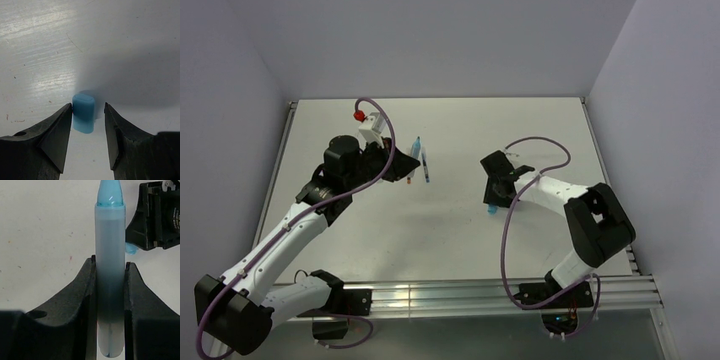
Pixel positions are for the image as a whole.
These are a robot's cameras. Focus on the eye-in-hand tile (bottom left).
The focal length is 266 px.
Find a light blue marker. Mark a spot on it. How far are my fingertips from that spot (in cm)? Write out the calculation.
Where the fingertips would meet: at (115, 266), depth ≈ 14.9 cm
Light blue marker: at (110, 267), depth ≈ 12.1 cm
Ahead = object depth − fingertip depth = 12.1 − 14.9 = -2.8 cm
Right of the fingertips ≈ -0.1 cm
Down from the fingertips ≈ -0.3 cm
Straight-line distance = √(ahead² + right² + down²) = √((-2.8)² + (-0.1)² + (-0.3)²) = 2.8 cm
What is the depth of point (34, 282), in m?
0.37
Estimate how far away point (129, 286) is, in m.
0.10
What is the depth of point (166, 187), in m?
0.38
